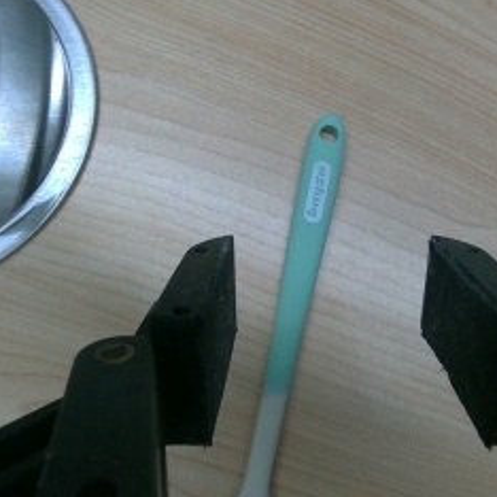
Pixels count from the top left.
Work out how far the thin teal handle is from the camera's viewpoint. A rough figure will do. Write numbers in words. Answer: eighteen centimetres
